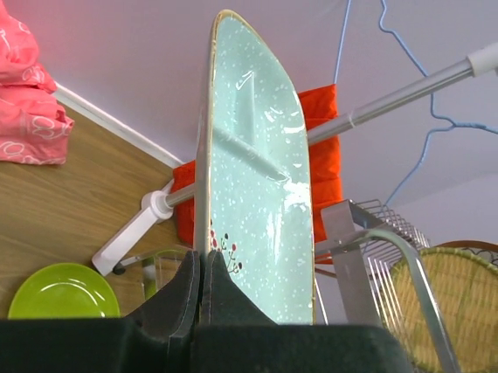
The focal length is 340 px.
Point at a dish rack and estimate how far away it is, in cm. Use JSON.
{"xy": [370, 238], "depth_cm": 30.5}
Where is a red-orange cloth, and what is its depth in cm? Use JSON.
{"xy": [318, 102], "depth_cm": 50.3}
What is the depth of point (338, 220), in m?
0.338
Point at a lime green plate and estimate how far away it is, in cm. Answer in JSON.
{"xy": [64, 290], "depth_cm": 46.0}
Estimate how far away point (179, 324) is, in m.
0.071
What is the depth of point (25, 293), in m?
0.415
